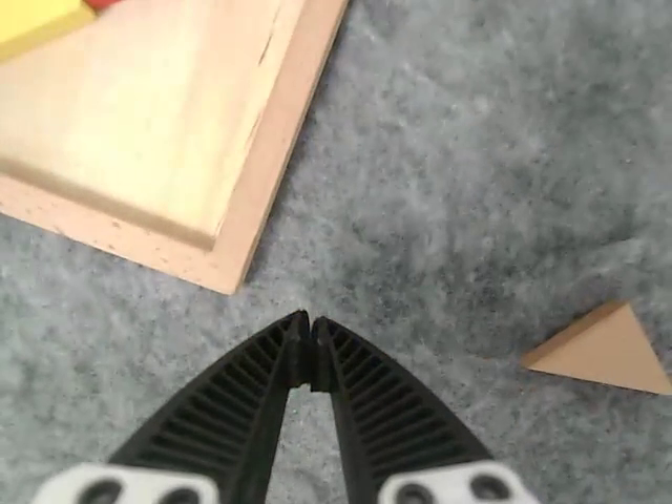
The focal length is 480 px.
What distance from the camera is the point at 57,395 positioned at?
14.1cm

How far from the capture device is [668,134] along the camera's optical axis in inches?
5.43

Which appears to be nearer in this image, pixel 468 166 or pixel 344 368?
pixel 344 368

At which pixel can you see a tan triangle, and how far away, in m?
(604, 350), 0.136 m

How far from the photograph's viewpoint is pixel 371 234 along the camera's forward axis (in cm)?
13.9

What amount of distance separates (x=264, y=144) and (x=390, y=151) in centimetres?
3.6

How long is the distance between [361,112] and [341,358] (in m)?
0.069

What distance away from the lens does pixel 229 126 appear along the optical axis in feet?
0.437

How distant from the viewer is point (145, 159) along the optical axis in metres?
0.133

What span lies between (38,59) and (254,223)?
0.245 feet

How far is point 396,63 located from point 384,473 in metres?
0.106

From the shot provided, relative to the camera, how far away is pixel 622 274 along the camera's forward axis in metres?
0.142

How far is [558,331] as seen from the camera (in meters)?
0.143

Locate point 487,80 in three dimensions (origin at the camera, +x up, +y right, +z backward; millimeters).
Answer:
(47, 45, -136)

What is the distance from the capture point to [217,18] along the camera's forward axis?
0.131 m

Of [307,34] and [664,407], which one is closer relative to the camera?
[307,34]

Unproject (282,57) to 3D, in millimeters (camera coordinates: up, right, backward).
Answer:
(52, -13, -132)
